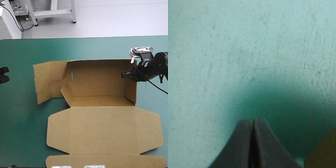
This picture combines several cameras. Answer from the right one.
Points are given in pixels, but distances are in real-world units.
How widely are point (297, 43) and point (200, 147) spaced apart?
0.192 m

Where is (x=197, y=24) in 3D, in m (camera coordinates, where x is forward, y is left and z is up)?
(0.289, 0.063, 0.069)

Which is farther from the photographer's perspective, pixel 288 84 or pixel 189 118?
pixel 288 84

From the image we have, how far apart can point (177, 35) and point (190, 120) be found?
3.72 inches

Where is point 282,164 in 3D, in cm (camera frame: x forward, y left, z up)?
(8.0, -0.9, -2.5)

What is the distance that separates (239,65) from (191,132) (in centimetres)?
9.7

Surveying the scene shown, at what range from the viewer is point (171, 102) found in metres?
0.266

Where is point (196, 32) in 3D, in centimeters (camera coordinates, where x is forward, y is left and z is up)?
(28.7, 6.4, 5.9)

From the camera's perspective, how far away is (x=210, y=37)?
29.4 centimetres

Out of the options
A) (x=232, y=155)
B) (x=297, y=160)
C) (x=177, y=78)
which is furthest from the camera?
(x=297, y=160)

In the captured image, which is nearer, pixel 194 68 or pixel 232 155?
pixel 232 155

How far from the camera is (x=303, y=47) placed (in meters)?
0.362

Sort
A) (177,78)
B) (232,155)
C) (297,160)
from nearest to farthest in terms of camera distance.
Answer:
1. (232,155)
2. (177,78)
3. (297,160)

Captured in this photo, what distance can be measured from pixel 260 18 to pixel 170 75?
140mm

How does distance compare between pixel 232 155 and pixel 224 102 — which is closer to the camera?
pixel 232 155

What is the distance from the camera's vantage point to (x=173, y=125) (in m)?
0.265

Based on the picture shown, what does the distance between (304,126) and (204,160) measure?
0.472ft

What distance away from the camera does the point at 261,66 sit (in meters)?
0.324

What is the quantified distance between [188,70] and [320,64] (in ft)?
0.653

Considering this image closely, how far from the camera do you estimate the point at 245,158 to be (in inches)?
3.36

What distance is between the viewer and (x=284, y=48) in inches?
13.61

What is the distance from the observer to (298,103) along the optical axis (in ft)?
1.141

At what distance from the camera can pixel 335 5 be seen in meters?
0.404
